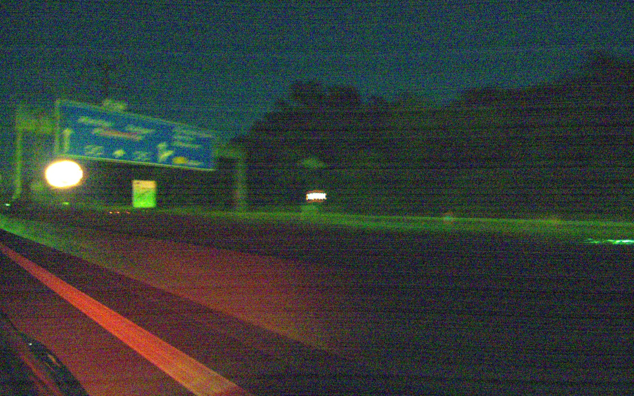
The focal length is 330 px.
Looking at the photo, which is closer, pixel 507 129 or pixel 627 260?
pixel 627 260

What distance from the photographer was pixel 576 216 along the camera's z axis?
19046mm

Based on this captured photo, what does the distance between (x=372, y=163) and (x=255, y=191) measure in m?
18.5

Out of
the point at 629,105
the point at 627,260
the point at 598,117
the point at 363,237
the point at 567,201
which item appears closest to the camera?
the point at 627,260

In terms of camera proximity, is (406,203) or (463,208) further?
(406,203)

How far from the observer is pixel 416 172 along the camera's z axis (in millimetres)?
29417

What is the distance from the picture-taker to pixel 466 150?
3172 centimetres

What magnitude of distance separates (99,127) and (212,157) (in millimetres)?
10856

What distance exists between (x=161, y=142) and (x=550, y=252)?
3424cm

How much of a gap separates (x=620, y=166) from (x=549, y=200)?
3849 mm

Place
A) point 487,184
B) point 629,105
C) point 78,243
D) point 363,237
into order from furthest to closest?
point 629,105
point 487,184
point 78,243
point 363,237

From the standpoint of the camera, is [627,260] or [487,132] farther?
[487,132]

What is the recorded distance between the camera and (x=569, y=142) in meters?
25.1

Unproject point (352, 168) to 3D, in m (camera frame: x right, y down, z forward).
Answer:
(4.07, -2.73, 33.06)

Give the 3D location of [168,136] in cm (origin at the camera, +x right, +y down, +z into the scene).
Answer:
(-1416, -580, 3248)

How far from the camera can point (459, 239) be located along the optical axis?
3.04m

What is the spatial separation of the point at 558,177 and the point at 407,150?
35.8 ft

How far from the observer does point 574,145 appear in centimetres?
2270

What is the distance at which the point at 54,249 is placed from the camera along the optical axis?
1060 cm

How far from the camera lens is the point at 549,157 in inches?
820

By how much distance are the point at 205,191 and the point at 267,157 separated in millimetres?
9969

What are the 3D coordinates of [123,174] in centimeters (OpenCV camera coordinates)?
(-4242, -486, 7397)

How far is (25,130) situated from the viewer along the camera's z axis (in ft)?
81.0
